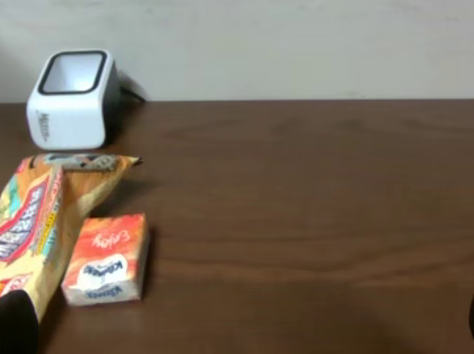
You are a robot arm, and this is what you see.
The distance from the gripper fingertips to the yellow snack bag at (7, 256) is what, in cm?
About 26.7 cm
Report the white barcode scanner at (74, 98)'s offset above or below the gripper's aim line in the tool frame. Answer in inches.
Down: 2.2 in
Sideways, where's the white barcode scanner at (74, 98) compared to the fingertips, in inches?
Left: 7.6 in
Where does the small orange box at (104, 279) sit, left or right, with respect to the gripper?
Left
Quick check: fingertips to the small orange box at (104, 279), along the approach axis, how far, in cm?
About 15.8 cm
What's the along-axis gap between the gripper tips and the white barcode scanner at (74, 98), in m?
About 0.392 m
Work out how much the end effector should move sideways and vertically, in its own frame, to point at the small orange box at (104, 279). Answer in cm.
Left: 9.6 cm, then down: 11.7 cm
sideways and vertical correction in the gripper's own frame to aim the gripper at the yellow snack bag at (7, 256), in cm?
Left: 16.9 cm, then down: 11.0 cm
